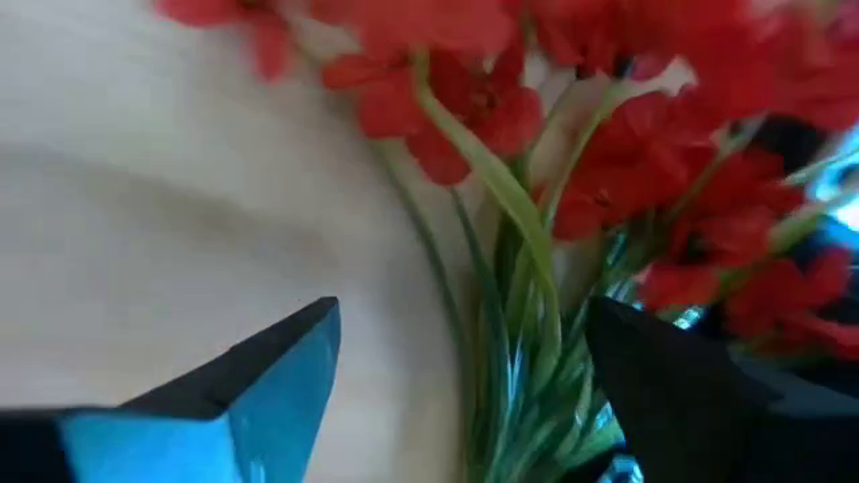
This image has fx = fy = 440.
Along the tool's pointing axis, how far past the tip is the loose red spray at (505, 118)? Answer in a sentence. The approach depth from the fingertips to the loose red spray at (505, 118) is about 1.1 centimetres.
